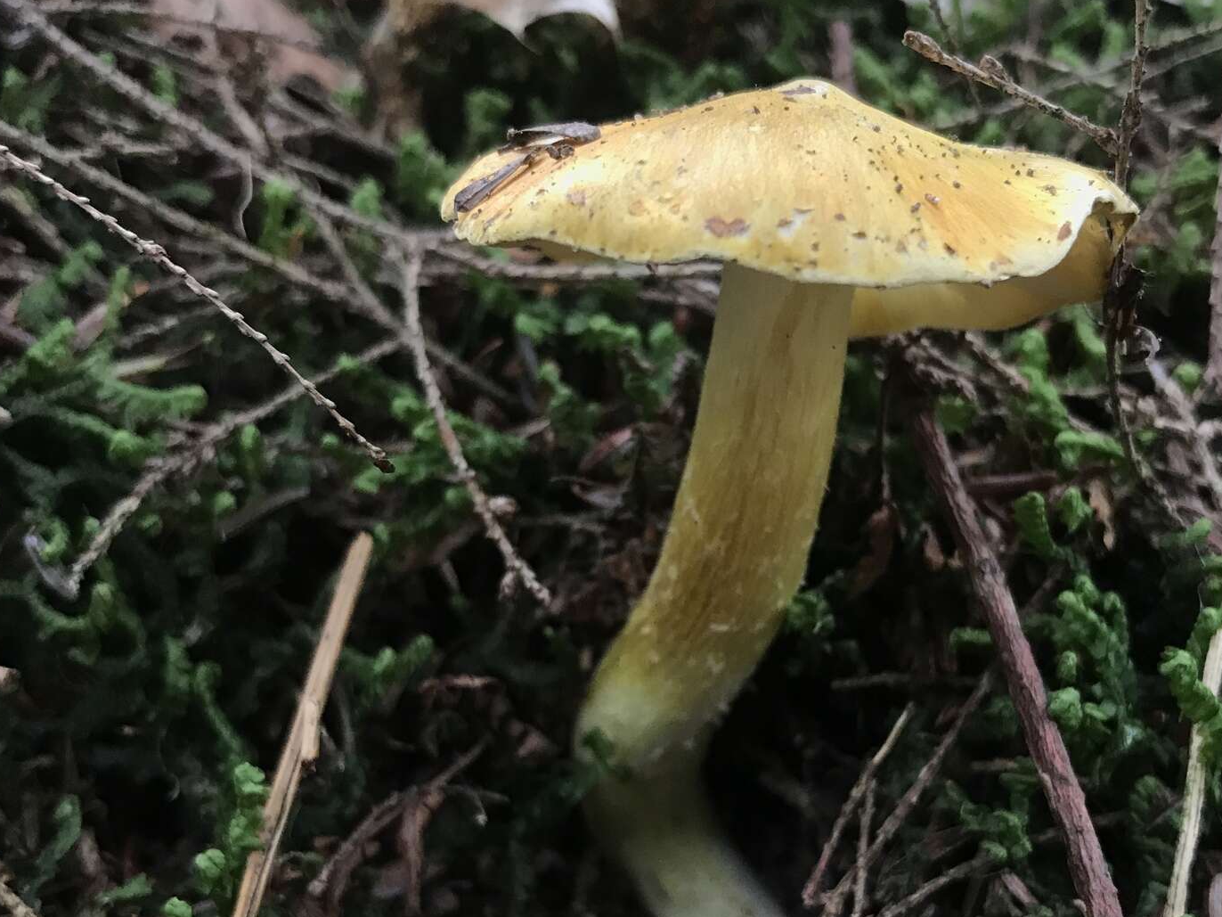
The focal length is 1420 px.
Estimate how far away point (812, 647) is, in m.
0.17
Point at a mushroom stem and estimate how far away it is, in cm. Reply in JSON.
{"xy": [719, 616], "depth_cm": 15.1}
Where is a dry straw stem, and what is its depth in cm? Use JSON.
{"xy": [246, 893], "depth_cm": 13.0}
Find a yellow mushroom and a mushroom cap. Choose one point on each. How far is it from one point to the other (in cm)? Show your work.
Yellow mushroom: pixel (771, 402), depth ≈ 14.0 cm
Mushroom cap: pixel (813, 207), depth ≈ 10.9 cm
Difference in the image plane ≈ 1.1 cm
Depth difference = 14.0 - 10.9 = 3.1 cm
Straight-line distance = sqrt(difference in the image plane^2 + depth difference^2) = sqrt(1.1^2 + 3.1^2) = 3.3 cm
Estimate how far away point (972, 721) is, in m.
0.14
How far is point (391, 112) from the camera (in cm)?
19.4
